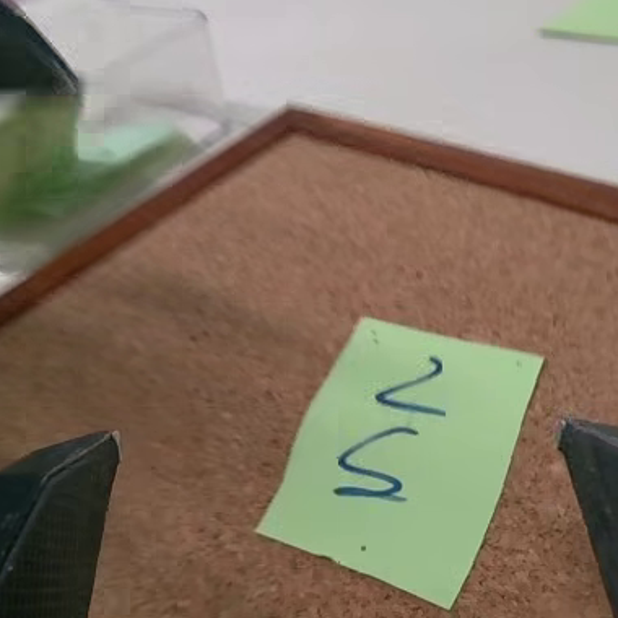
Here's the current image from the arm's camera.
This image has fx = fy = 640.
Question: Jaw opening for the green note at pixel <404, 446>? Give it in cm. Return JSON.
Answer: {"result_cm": 5.3}

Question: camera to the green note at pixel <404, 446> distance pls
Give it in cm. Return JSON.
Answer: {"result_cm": 16.0}

